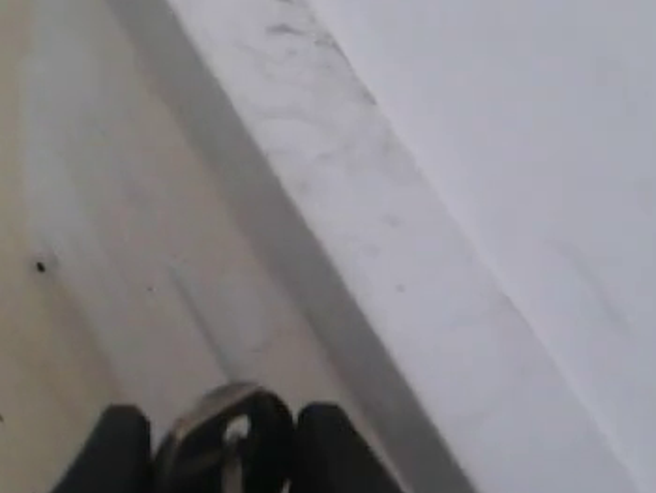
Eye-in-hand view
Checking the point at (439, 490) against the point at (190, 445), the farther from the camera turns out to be the point at (439, 490).
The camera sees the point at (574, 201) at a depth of 14.9 cm.
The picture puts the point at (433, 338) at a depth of 12.8 cm.
